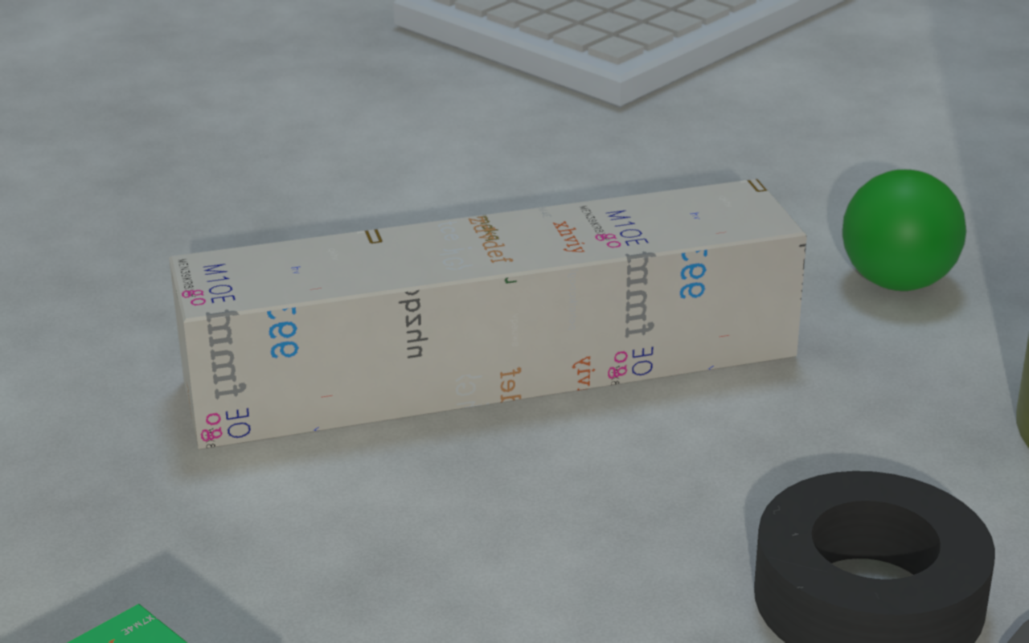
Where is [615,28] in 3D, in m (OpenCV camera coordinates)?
(0.042, -0.121, 0.758)

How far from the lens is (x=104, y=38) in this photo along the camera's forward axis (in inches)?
31.39

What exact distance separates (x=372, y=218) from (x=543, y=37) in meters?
0.146

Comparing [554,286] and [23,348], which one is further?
[23,348]

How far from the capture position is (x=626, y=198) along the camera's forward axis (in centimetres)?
56.6

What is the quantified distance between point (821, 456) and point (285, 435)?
0.509ft

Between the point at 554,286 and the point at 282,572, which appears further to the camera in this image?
the point at 554,286

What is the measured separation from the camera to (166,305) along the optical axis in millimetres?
600

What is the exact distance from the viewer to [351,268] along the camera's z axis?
530 millimetres

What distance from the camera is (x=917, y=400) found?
548mm

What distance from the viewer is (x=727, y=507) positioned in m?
0.503

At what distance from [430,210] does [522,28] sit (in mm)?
140

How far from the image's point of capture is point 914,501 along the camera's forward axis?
1.553 feet

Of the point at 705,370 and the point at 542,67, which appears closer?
the point at 705,370

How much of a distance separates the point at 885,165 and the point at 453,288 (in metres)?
0.229

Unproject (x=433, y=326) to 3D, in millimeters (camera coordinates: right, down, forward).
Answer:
(-23, 2, 528)

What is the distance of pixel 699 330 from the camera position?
0.554 meters
